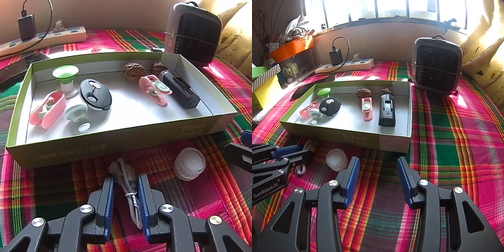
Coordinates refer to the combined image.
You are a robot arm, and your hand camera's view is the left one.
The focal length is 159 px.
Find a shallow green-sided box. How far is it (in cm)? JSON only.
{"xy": [99, 148], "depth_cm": 13.0}
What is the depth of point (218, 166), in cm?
15.1
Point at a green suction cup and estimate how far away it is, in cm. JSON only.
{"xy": [65, 73], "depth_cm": 16.9}
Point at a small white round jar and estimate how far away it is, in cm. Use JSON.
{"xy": [189, 163], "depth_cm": 12.9}
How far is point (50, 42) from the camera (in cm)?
30.4
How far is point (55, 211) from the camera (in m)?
0.108
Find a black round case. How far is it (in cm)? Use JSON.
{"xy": [96, 94], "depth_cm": 17.0}
